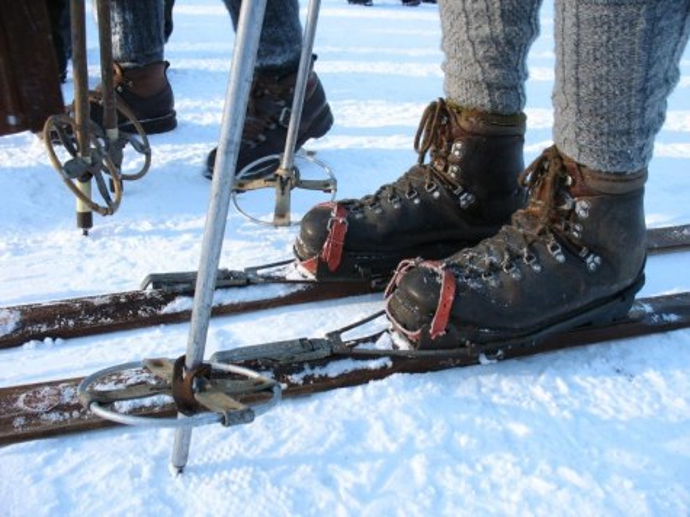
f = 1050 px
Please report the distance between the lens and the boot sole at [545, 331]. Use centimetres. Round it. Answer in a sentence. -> The range from the camera to the boot sole at [545, 331] is 116 centimetres.
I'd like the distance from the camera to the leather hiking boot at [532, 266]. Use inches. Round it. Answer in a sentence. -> Along the camera's viewing axis, the leather hiking boot at [532, 266] is 46 inches out.
